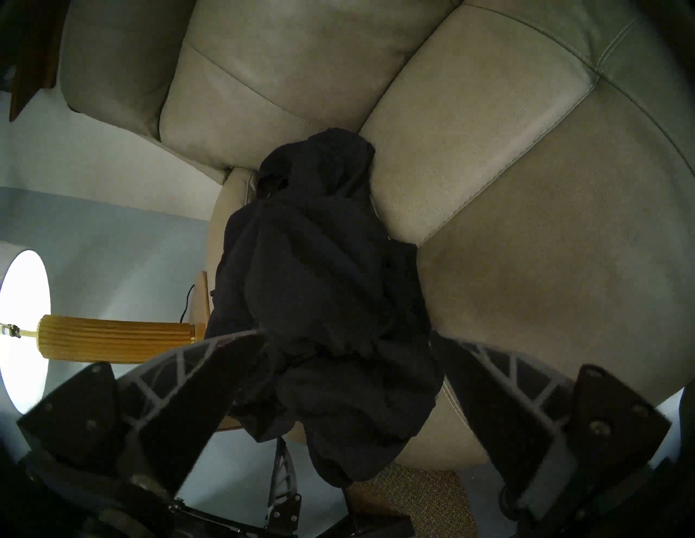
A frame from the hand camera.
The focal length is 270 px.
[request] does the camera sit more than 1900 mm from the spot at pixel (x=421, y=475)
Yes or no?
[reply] No.
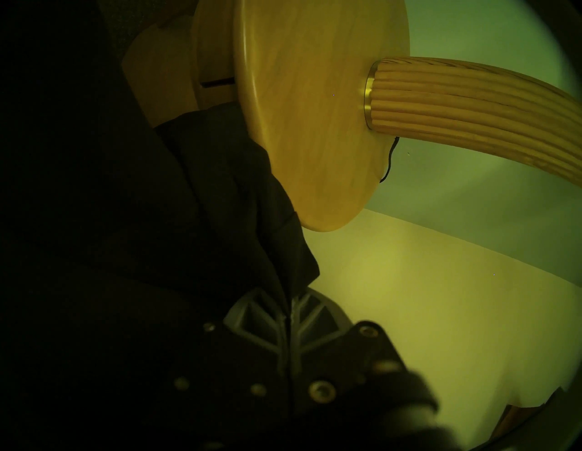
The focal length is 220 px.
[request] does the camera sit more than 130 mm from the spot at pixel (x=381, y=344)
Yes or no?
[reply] No.
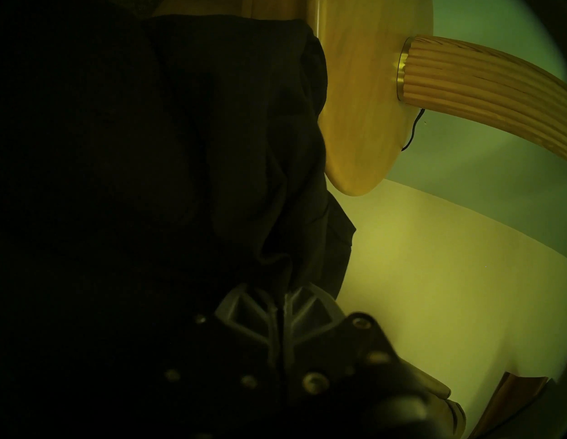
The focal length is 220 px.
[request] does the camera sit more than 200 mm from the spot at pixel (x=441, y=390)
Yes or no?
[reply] Yes.
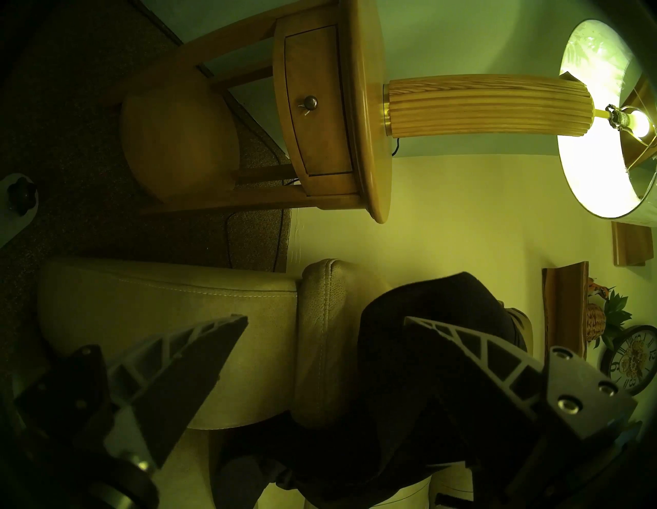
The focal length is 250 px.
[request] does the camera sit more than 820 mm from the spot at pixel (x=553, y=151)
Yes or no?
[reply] Yes.
